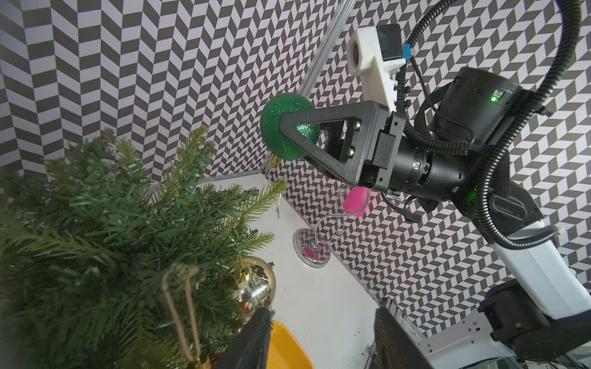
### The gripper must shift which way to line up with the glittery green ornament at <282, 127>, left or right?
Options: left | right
left

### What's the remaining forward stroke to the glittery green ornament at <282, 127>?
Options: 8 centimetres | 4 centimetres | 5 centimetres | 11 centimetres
11 centimetres

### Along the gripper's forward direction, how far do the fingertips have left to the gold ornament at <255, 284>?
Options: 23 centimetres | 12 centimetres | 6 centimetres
6 centimetres

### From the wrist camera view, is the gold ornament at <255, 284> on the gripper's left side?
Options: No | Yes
Yes

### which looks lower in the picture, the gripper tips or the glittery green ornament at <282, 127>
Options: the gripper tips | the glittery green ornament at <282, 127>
the gripper tips

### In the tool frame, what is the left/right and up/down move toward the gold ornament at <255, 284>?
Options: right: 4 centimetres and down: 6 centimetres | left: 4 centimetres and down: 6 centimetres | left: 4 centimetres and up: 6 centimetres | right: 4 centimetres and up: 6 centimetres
left: 4 centimetres and down: 6 centimetres

